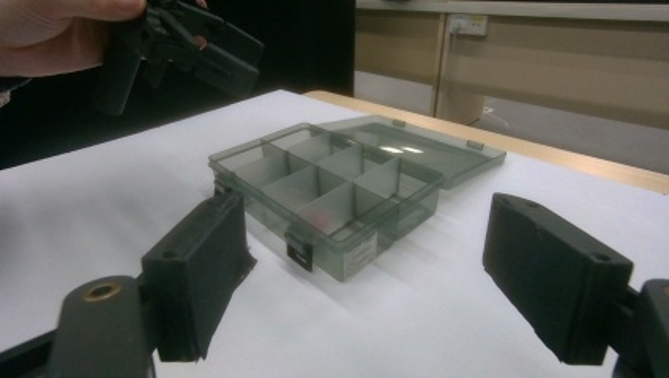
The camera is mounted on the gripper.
Compute the depth of the spot at (541, 361) in camera coordinates.
A) 87 cm
B) 53 cm
C) 20 cm
D) 33 cm
Answer: C
Work out how far the spot at (60, 277) is from the spot at (284, 77).
A) 61 cm
B) 107 cm
C) 35 cm
Answer: B
Which has the larger depth value, the spot at (445, 326) or the spot at (239, 213)?
A) the spot at (239, 213)
B) the spot at (445, 326)
Answer: B
Figure out whether the spot at (622, 129) or the spot at (343, 65) is nearer the camera.
A) the spot at (343, 65)
B) the spot at (622, 129)
Answer: A
Length of the straight line joining the spot at (622, 129) and the spot at (445, 326)?
A) 177 cm
B) 252 cm
C) 360 cm
D) 515 cm
Answer: B
Measure the straight-line distance from the spot at (541, 361) to the spot at (239, 213).
A) 10 cm
B) 21 cm
Answer: B
Depth to the spot at (284, 77), please.
A) 69 cm
B) 122 cm
C) 216 cm
D) 39 cm
Answer: B
Where along the depth axis is the spot at (60, 277), counting from the camera?
A) 12 cm
B) 27 cm
C) 6 cm
Answer: B
